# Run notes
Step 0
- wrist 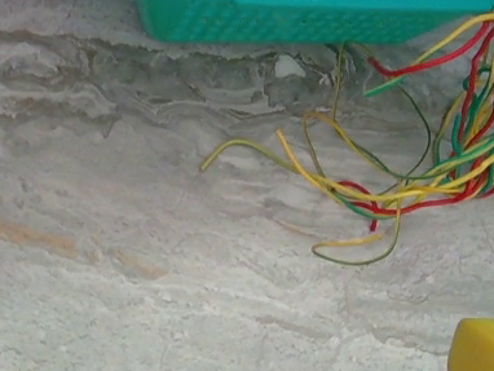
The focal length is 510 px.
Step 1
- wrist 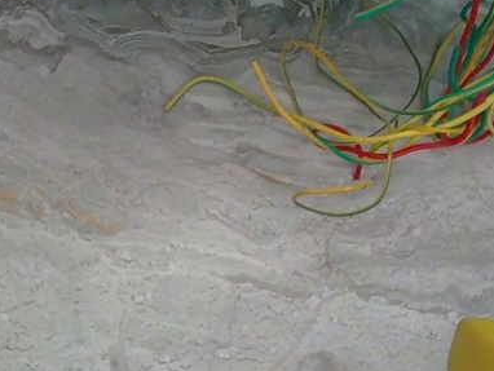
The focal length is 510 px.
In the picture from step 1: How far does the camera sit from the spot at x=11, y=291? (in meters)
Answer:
0.22
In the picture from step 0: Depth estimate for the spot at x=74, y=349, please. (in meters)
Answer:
0.26
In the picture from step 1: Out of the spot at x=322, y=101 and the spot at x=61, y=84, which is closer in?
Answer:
spot at x=61, y=84
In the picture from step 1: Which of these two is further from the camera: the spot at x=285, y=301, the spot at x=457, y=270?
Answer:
spot at x=457, y=270
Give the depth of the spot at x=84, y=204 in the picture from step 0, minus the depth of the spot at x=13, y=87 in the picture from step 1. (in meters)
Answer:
0.04
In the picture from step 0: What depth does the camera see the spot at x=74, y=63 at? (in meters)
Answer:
0.31
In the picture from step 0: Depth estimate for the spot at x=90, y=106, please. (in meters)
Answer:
0.30
